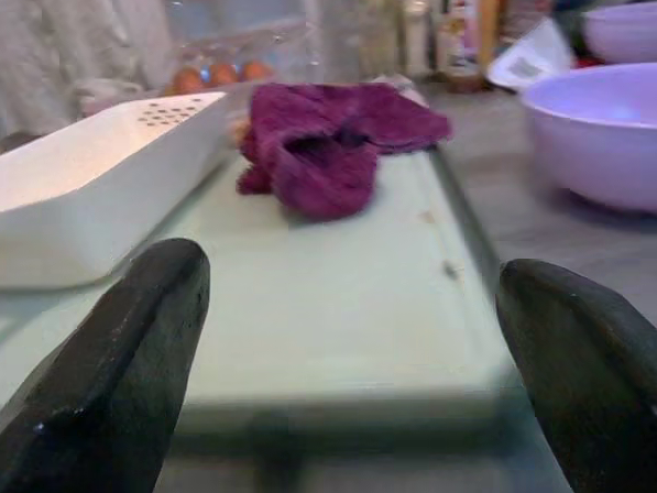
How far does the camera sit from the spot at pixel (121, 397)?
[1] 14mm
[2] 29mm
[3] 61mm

[3]

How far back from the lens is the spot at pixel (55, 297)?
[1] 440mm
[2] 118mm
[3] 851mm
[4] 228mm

[4]

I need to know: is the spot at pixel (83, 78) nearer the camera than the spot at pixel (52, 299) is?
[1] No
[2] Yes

[1]

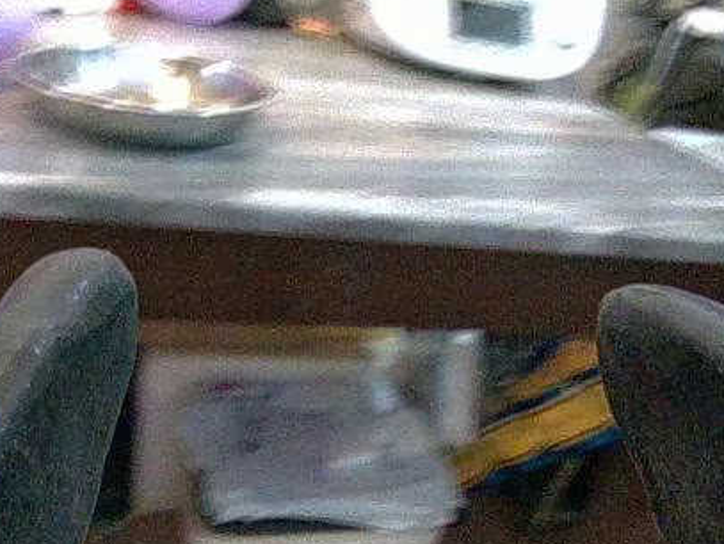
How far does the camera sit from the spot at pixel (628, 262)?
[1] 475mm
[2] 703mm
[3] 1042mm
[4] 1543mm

[1]

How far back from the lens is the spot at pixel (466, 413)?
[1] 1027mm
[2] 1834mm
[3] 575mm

[1]

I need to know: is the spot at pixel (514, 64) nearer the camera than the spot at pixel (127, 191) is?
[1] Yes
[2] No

[2]

